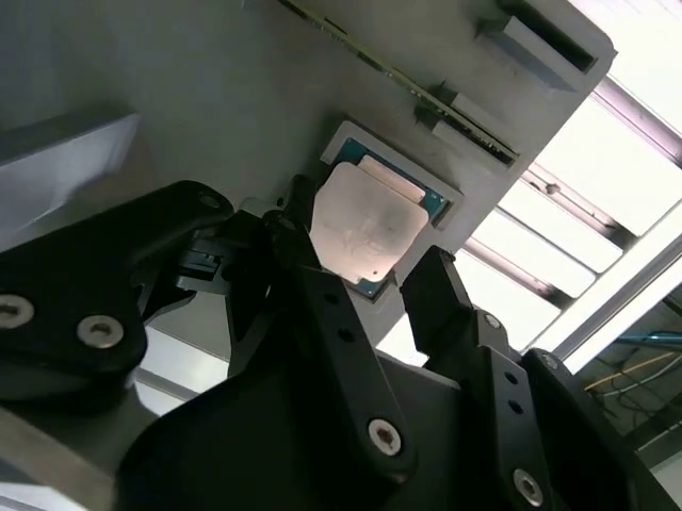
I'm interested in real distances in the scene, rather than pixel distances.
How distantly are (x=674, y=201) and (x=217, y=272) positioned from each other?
199mm

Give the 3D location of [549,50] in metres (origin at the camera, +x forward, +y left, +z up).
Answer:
(0.131, -0.066, 0.064)

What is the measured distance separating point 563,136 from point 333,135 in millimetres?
96

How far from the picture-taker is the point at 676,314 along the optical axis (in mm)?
1207

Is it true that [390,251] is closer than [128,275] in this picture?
No

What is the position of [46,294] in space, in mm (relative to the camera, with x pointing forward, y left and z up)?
(63, 44, -6)

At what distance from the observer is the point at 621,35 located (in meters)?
0.16

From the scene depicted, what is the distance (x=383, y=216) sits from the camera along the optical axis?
165 mm

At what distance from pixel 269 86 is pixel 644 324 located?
1.44 meters

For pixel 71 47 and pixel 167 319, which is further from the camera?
pixel 167 319

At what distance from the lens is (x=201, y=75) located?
156mm

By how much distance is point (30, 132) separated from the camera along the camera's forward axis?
118 mm

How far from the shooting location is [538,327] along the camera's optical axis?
216mm

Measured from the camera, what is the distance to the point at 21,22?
14.9 cm

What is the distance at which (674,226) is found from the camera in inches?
7.50

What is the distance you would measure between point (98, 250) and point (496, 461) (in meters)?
0.08

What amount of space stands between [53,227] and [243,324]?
132mm

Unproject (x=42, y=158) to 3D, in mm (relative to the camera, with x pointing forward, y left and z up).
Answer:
(115, 82, 26)

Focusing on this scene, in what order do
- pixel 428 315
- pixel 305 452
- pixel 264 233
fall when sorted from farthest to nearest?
pixel 428 315 → pixel 264 233 → pixel 305 452

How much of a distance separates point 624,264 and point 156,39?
0.737 feet

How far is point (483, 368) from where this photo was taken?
0.303 ft

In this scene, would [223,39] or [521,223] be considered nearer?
[223,39]

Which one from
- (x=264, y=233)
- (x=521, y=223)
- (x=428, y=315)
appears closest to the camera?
(x=264, y=233)
